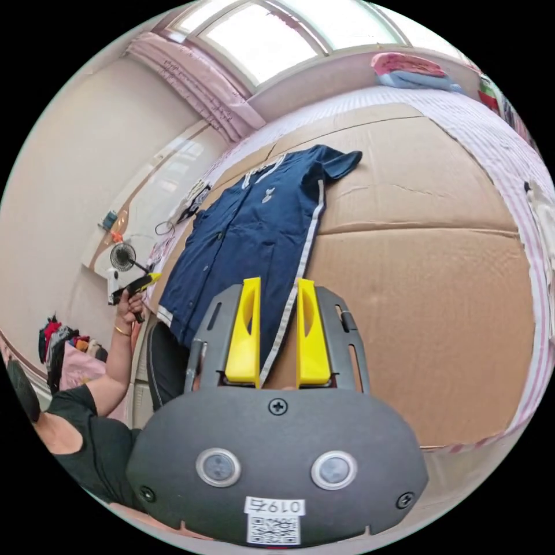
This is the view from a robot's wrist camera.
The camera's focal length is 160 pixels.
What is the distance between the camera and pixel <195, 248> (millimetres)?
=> In camera coordinates, pixel <195, 248> has a depth of 966 millimeters.
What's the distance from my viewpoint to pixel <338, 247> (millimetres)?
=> In camera coordinates, pixel <338, 247> has a depth of 408 millimeters.
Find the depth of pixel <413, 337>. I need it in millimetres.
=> By my estimate, pixel <413, 337> is 235 millimeters from the camera.
